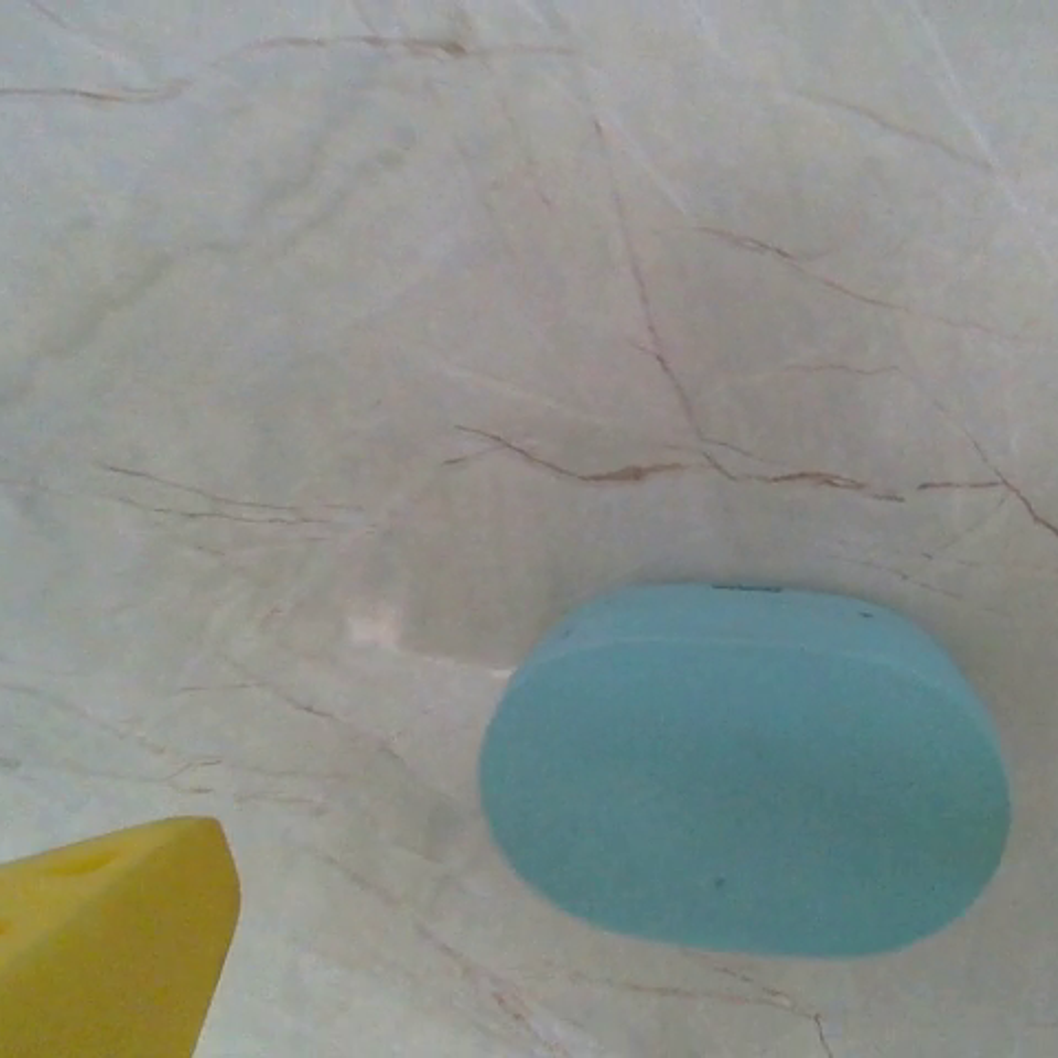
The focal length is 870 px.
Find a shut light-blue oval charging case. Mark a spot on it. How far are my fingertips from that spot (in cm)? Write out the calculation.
Where the fingertips would meet: at (651, 858), depth ≈ 9.3 cm
Shut light-blue oval charging case: at (748, 768), depth ≈ 9.3 cm
Forward = object depth − fingertip depth = 9.3 − 9.3 = 0.0 cm
Right of the fingertips ≈ 1.0 cm
Down from the fingertips ≈ -1.0 cm
Straight-line distance = √(forward² + right² + down²) = √(0.0² + 1.0² + (-1.0)²) = 1.4 cm
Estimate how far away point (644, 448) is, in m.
0.11
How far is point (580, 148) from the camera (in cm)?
10.0
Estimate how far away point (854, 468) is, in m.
0.11
